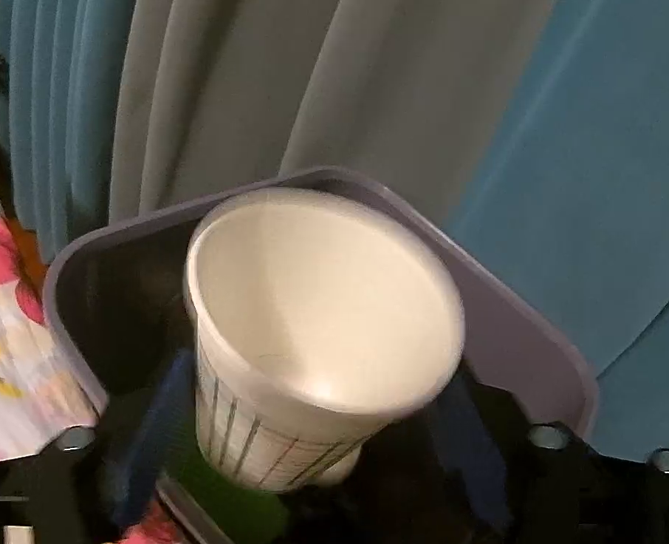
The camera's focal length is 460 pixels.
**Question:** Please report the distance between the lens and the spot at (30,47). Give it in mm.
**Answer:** about 569 millimetres

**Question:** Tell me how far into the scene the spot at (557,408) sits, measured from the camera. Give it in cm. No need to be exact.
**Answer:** about 25 centimetres

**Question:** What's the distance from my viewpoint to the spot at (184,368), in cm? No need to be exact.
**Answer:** about 10 centimetres

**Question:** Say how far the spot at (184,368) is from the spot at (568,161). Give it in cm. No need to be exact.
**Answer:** about 22 centimetres

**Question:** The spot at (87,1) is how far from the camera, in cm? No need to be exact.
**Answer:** about 30 centimetres

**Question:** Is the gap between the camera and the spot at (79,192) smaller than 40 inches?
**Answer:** yes

